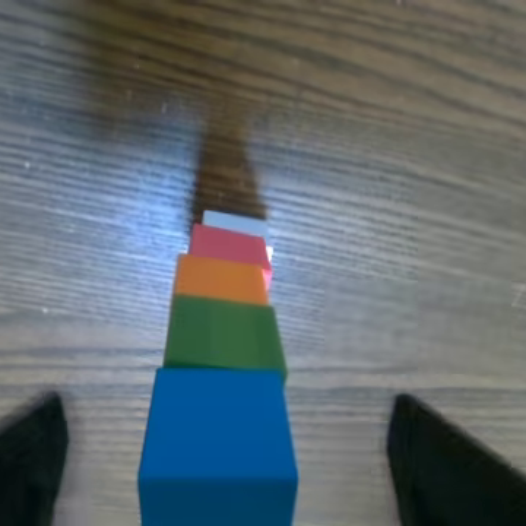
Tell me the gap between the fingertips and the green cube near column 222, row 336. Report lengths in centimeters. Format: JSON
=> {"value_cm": 2.6}
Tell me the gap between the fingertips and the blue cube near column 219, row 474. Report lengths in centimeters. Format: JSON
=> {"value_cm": 1.2}
